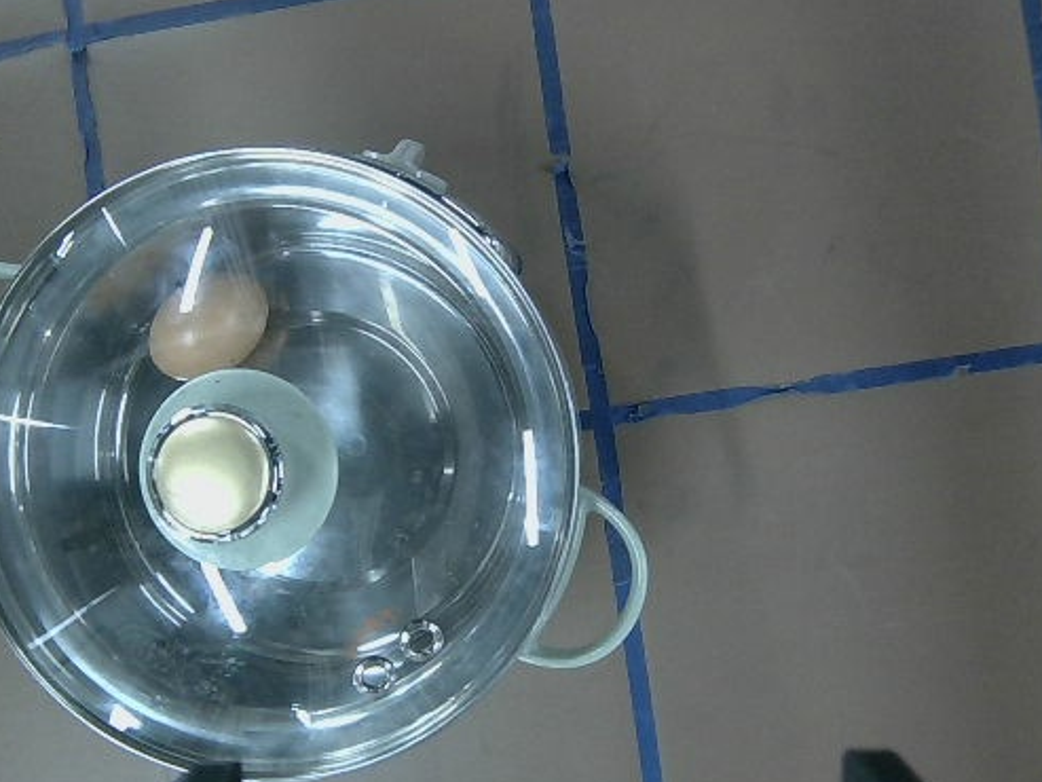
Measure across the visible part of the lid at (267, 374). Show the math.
Actual size ≈ 23.6 cm
Edge pixels: (267, 151), (267, 776)
Size in pixels = 776 - 151 = 625 px
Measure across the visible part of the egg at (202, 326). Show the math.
Actual size ≈ 5.2 cm
Edge pixels: (151, 341), (267, 308)
Size in pixels = sqrt((267 - 151)^2 + (341 - 308)^2) = 121 px
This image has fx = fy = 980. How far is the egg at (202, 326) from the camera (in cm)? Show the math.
Distance from the camera = focal length * actual size / size in pixels = 980 * 5.2 / 121 = 42.1 cm
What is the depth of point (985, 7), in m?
0.472
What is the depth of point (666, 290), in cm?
48.6
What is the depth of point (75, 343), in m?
0.399
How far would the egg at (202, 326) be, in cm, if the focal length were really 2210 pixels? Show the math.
Distance from the camera = focal length * actual size / size in pixels = 2210 * 5.2 / 121 = 95.0 cm
